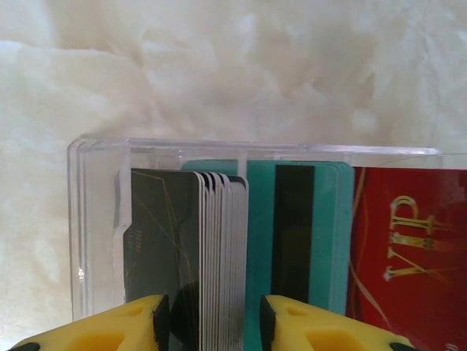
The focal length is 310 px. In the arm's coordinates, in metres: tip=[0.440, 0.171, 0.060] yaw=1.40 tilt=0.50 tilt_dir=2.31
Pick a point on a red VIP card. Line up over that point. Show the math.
Red VIP card: at (408, 284)
Going straight down, the gripper lands at: (215, 310)
Gap right in the image ~ 0.072 m
Gap up in the image ~ 0.001 m
Image right, in the arm's axes = (cos(yaw), sin(yaw)) = (cos(1.40), sin(1.40)) = (0.170, 0.985)
Image up, in the arm's axes = (-sin(yaw), cos(yaw)) = (-0.985, 0.170)
Move = gap right * image right + gap up * image up = 0.072 * (0.170, 0.985) + 0.001 * (-0.985, 0.170) = (0.011, 0.071) m
New position = tip + move = (0.440, 0.171) + (0.011, 0.071) = (0.451, 0.242) m
Distance to move = sqrt(0.011**2 + 0.071**2) = 0.072 m
Lined up to begin with (within 0.02 m)? 0.072 >= 0.02, so no
